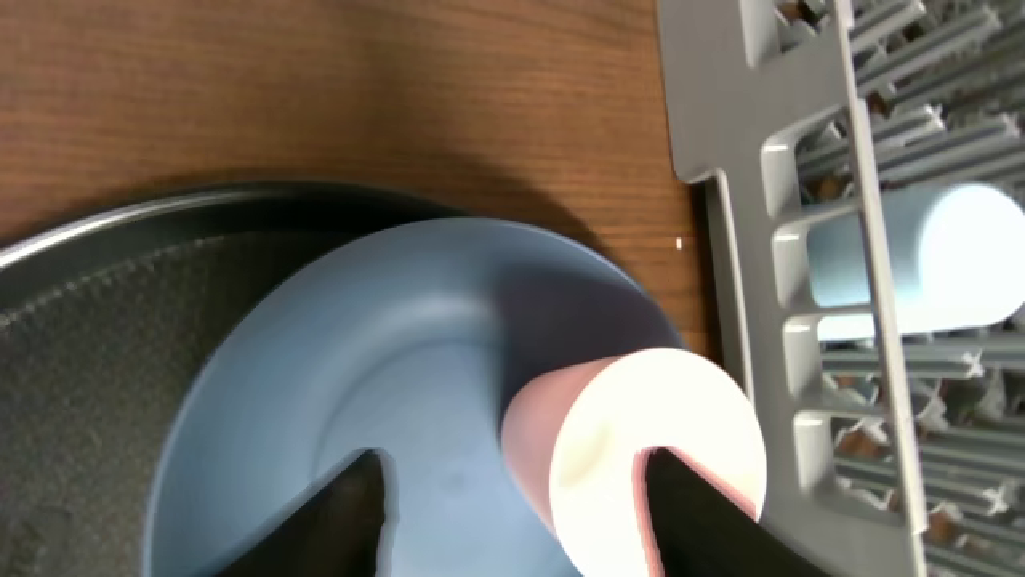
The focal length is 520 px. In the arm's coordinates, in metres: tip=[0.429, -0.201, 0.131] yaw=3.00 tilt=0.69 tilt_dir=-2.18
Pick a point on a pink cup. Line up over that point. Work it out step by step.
Pink cup: at (614, 407)
Going straight down, the gripper lands at: (400, 412)
Error right in the image ~ 0.049 m
Error up in the image ~ 0.008 m
Image right, in the arm's axes = (cos(yaw), sin(yaw)) = (cos(3.00), sin(3.00)) = (-0.990, 0.141)
Image up, in the arm's axes = (-sin(yaw), cos(yaw)) = (-0.141, -0.990)
Move = error right * image right + error up * image up = 0.049 * (-0.990, 0.141) + 0.008 * (-0.141, -0.990) = (-0.050, -0.001) m
Target = tip + move = (0.429, -0.201) + (-0.050, -0.001) = (0.379, -0.202) m
Length of the move = sqrt((-0.050)**2 + (-0.001)**2) = 0.050 m
Lined up before moving (within 0.02 m)? 0.050 >= 0.02, so no
